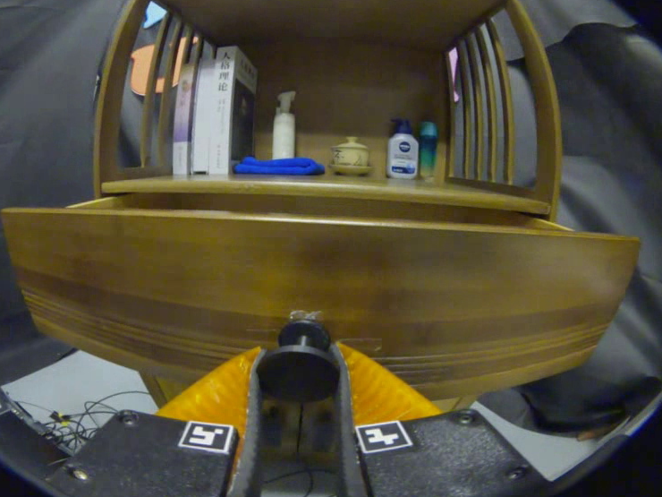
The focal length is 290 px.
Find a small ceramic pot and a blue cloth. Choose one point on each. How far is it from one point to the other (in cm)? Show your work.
Small ceramic pot: pixel (350, 152), depth ≈ 50.2 cm
Blue cloth: pixel (282, 166), depth ≈ 45.9 cm
Offset in the image plane ≈ 12.7 cm
Depth offset = 50.2 - 45.9 = 4.3 cm
Straight-line distance = √(offset in the image plane² + depth offset²) = √(12.7² + 4.3²) = 13.4 cm
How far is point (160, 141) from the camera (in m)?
0.414
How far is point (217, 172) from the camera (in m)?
0.449
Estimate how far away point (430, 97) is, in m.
0.519
